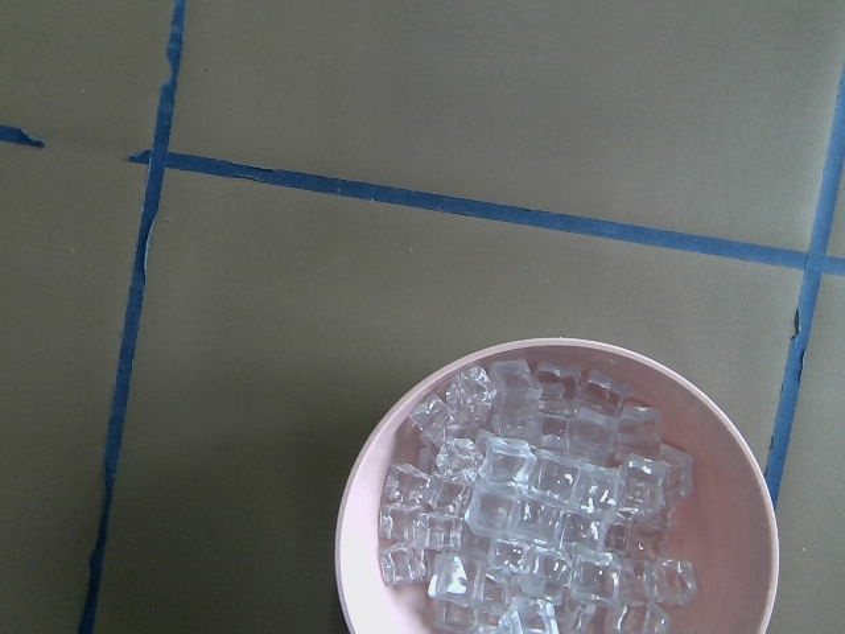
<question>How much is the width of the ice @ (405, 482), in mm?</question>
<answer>Something like 24 millimetres.</answer>
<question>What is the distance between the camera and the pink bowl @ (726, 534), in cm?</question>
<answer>I'd say 30.5 centimetres.</answer>
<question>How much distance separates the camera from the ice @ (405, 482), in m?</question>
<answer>That's 0.335 metres.</answer>
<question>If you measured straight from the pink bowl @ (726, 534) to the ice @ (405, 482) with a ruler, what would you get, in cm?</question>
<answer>Roughly 16.5 centimetres.</answer>
